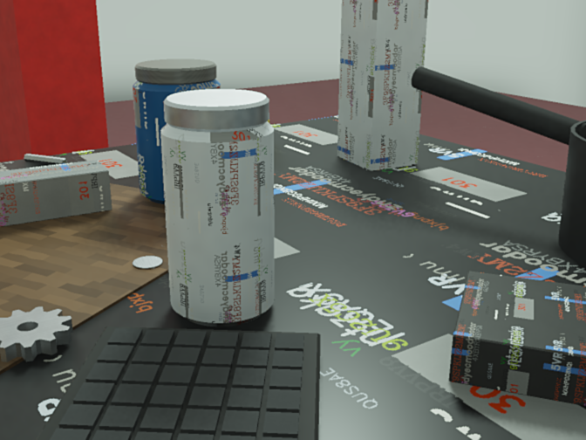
Does the box at (x=526, y=338) appear deeper in the image than the surface at (x=282, y=289)? Write 1 for yes and 0 for no.

0

Does the surface at (x=191, y=301) appear deeper in the image than the surface at (x=528, y=384)? Write 1 for yes and 0 for no.

1

At what distance from the camera does the jar at (x=219, y=204) appear?

41.2 centimetres

How far is the surface at (x=397, y=350) from the box at (x=526, y=338)?

7.8 centimetres

